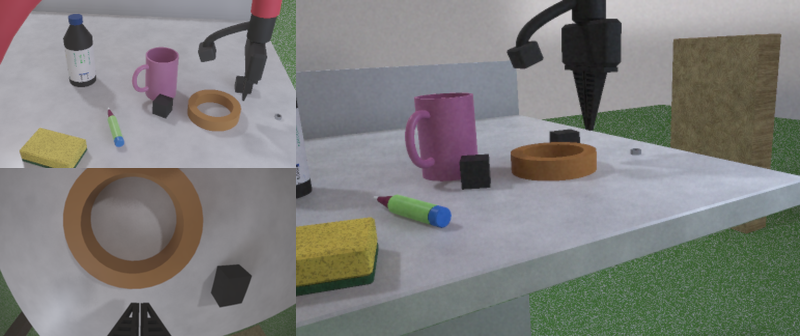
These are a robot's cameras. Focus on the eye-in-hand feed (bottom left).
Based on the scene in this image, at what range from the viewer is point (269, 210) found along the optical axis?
125mm

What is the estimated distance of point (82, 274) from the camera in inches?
5.68

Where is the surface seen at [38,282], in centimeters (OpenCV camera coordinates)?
(-13.6, 3.9, 14.7)

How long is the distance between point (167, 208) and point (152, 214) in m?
0.013

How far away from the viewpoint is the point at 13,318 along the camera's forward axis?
1.148 m

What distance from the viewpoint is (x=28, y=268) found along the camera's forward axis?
0.458ft

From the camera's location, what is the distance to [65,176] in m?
0.107

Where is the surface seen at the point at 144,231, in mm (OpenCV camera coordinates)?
(-3, -18, 130)

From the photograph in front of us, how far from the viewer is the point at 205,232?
0.133 m

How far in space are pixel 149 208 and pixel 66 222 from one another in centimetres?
6.8

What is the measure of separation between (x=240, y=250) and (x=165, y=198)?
10.0cm

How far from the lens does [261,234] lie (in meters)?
0.136

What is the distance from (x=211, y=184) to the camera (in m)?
0.116

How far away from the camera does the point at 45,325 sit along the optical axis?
7.06 inches

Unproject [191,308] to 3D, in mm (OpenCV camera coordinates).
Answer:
(54, 69, 169)
